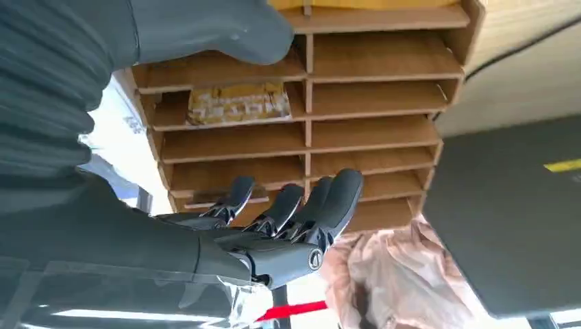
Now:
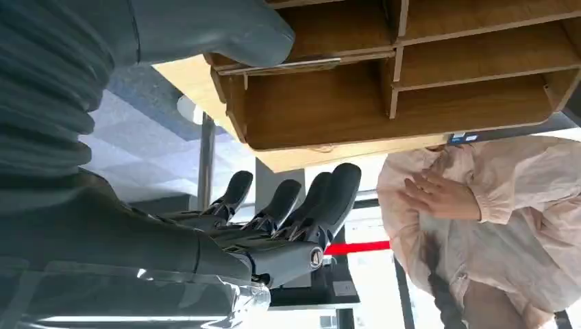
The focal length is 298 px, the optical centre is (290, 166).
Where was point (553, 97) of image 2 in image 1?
[413, 208]
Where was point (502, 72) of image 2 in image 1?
[376, 195]
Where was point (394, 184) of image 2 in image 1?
hidden
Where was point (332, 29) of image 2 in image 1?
[261, 166]
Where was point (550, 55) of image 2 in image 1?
[404, 184]
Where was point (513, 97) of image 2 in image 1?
[389, 207]
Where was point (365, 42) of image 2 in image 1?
[284, 177]
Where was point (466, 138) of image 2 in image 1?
hidden
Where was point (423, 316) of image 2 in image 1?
out of view
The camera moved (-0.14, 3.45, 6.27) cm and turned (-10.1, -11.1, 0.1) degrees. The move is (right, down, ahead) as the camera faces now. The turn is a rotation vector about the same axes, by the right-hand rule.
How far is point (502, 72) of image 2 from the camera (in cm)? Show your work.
Same point in image 1: (376, 195)
Lens distortion: small
Without the rotation = (376, 195) rotated by (10.1, 11.1, -0.1) degrees = (443, 142)
Disparity in y = 142 − 72 = 70 px
Pixels from centre = 142 − 166 = -24 px
Depth = (focal length × move down − pixels from centre × move ahead) / disparity = (298 × 3.45 − (-24) × 6.27) / 70 = (1028.1 − (-150.48)) / 70 = 1178.58 / 70 = 16.8 cm
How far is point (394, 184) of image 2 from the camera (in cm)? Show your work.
Same point in image 1: hidden, so can't triangulate
Depth ≈ 88.9 cm
